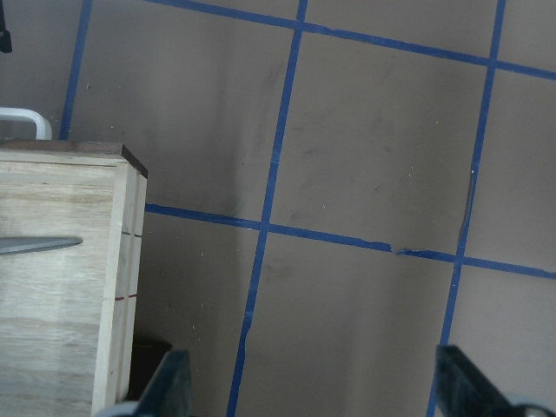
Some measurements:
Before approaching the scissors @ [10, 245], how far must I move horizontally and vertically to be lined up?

left: 248 millimetres, up: 7 millimetres

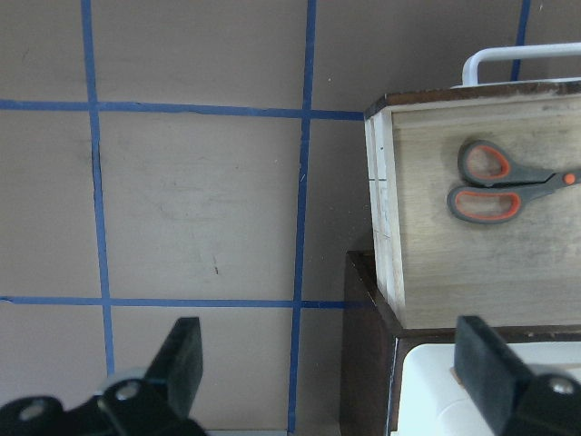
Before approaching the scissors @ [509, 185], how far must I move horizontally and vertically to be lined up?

right: 184 millimetres, up: 17 millimetres

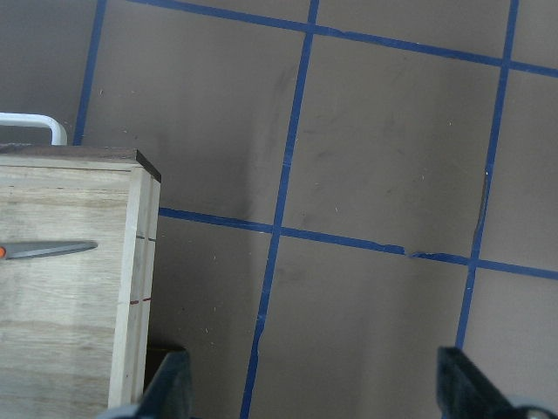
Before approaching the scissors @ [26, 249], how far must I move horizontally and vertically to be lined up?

left: 239 millimetres, up: 3 millimetres

